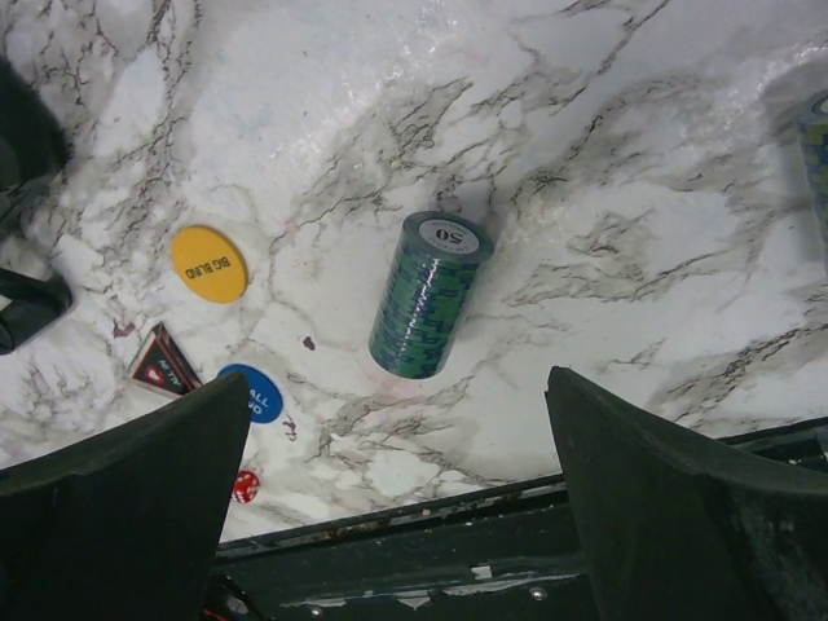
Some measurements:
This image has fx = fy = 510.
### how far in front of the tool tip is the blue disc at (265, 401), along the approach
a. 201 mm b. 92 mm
b. 92 mm

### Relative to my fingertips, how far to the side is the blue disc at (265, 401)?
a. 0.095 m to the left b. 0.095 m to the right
a. 0.095 m to the left

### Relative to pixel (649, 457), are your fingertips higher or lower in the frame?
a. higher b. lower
a. higher

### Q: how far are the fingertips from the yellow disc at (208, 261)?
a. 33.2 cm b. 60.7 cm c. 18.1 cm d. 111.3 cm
c. 18.1 cm

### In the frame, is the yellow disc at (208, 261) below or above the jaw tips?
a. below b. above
b. above

